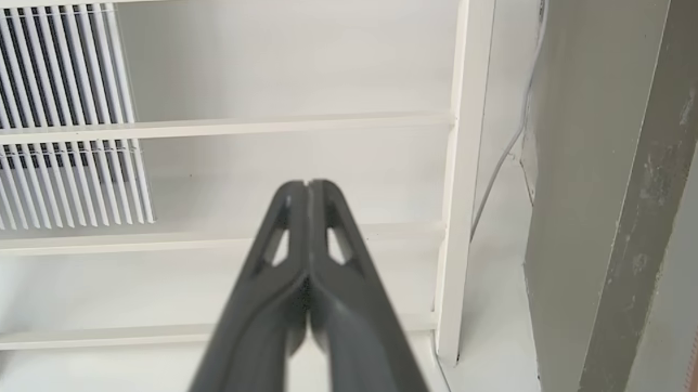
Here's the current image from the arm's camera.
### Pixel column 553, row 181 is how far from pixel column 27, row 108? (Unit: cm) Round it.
approximately 84 centimeters

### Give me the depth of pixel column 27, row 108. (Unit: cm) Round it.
approximately 75 centimeters

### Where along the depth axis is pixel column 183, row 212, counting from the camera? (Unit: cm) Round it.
approximately 104 centimeters

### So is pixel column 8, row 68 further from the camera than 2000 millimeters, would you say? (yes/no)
no

